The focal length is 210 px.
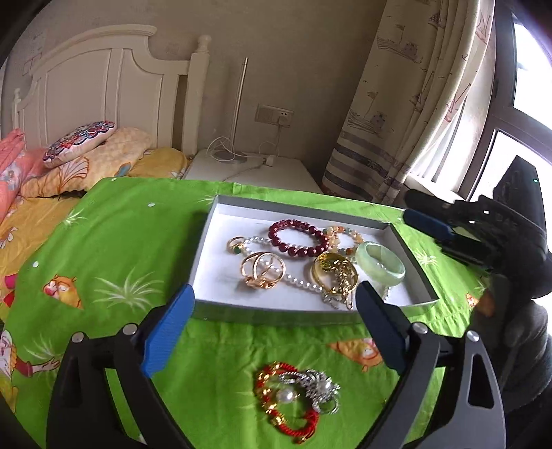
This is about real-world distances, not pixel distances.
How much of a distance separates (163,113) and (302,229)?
0.895m

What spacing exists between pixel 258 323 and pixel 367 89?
0.852 m

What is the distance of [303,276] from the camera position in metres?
0.236

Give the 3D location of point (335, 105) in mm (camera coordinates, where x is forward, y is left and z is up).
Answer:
(909, -300, 605)

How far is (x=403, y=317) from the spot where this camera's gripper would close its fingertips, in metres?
0.080

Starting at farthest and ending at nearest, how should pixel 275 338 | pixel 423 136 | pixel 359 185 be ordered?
pixel 359 185
pixel 423 136
pixel 275 338

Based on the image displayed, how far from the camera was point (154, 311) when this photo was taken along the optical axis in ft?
0.264

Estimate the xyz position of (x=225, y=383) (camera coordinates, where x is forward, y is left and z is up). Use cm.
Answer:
(12.8, 3.9, -12.1)

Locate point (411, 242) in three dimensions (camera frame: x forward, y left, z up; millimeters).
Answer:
(361, -270, -30)

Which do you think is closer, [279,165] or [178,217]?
[178,217]

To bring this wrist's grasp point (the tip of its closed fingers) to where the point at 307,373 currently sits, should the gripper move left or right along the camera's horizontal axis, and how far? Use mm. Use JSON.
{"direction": "right", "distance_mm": 27}

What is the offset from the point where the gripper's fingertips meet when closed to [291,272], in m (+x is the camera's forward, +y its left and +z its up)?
(0.107, -0.019, -0.017)

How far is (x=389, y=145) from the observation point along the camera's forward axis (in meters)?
0.672

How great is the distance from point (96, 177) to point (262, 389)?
73.9cm

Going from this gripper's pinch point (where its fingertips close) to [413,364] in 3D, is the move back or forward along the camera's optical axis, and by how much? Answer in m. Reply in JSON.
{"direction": "back", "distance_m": 0.082}

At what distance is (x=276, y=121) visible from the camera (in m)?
0.932

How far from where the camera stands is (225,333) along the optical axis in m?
0.165

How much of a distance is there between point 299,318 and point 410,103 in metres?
0.776

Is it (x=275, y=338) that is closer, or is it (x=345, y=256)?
(x=275, y=338)

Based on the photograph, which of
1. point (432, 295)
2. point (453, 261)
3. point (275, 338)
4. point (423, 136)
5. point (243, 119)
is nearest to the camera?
point (275, 338)

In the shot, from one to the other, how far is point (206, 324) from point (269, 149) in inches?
38.20

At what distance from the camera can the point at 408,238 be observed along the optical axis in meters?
0.370

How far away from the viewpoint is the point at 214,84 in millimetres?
777

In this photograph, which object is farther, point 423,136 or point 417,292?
point 423,136

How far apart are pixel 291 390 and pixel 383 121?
84.2 centimetres

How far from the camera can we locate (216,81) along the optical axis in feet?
2.528

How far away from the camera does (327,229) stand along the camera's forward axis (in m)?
0.306
